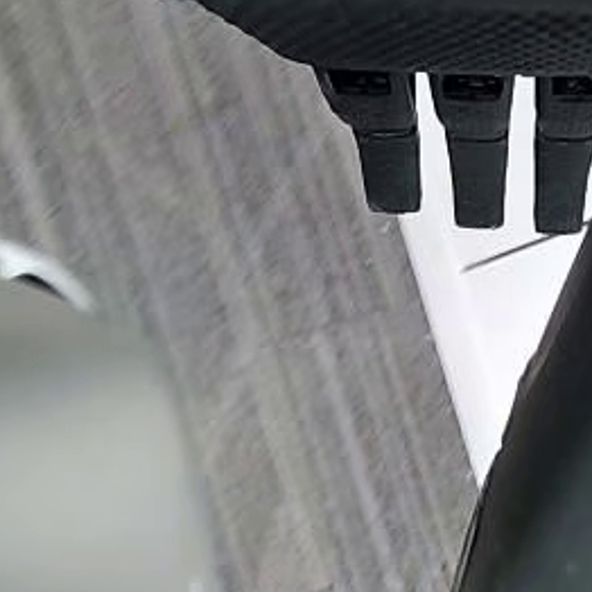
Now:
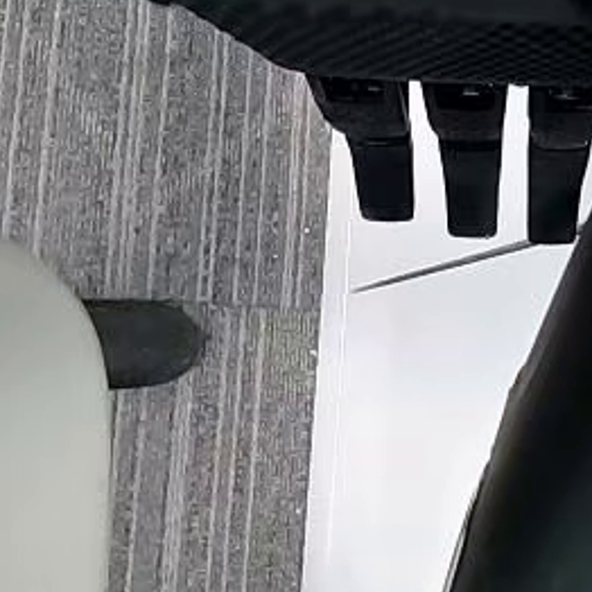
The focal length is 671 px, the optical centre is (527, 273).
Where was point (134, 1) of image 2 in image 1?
[160, 66]
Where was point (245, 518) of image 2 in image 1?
[434, 494]
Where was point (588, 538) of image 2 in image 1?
on the gripper
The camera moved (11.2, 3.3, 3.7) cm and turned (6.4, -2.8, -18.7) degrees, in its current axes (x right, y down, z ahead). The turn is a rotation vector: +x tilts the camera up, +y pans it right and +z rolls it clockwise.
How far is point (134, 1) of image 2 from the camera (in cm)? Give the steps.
In image 1: (160, 66)
Lens distortion: small
Corrected for the turn = (160, 66) rotated by (-6.4, 2.8, 18.7) degrees = (281, 54)
Disparity in x = 281 − 134 = 147 px
Pixels from centre = 281 − 527 = -246 px
Depth = (focal length × move right − pixels from centre × move ahead) / disparity = (671 × 11.2 − (-246) × 3.7) / 147 = (7515.2 − (-910.2)) / 147 = 8425.4 / 147 = 57.3 cm
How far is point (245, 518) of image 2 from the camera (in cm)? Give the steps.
In image 1: (434, 494)
Lens distortion: small
Corrected for the turn = (434, 494) rotated by (-6.4, 2.8, 18.7) degrees = (383, 539)
Disparity in x = 383 − 245 = 138 px
Pixels from centre = 383 − 527 = -144 px
Depth = (focal length × move right − pixels from centre × move ahead) / disparity = (671 × 11.2 − (-144) × 3.7) / 138 = (7515.2 − (-532.8)) / 138 = 8048 / 138 = 58.3 cm
